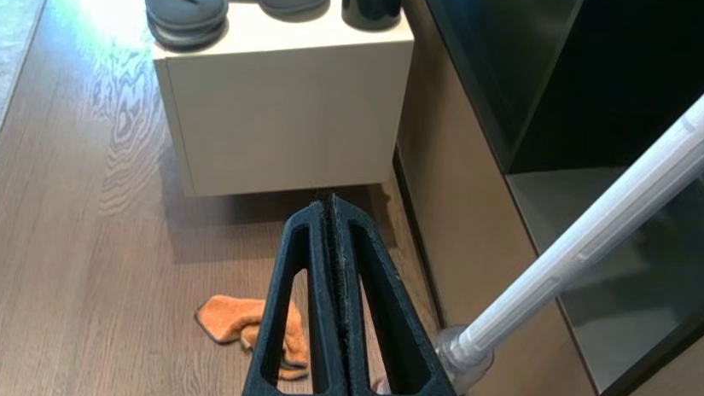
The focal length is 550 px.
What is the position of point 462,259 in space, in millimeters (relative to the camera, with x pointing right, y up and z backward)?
(158, -91, -821)

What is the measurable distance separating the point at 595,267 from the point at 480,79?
0.282 metres

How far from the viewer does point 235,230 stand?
1064mm

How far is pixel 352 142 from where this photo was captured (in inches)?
37.12

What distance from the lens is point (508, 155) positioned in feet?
2.205

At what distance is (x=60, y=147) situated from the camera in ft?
3.870

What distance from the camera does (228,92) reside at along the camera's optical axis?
819mm

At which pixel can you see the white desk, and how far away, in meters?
(282, 120), 0.881 meters

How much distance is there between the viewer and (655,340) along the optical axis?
1.759 feet

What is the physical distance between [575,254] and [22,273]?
37.36 inches

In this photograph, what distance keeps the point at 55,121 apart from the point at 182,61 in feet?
2.164

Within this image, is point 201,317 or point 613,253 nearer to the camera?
point 613,253

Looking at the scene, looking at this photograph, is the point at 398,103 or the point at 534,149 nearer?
the point at 534,149

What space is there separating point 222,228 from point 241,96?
1.085ft

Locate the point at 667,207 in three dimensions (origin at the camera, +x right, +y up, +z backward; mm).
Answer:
(348, -12, -652)

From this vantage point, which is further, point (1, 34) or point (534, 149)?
point (1, 34)

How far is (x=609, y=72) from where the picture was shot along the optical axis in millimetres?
586

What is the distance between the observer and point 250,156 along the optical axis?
0.923 m
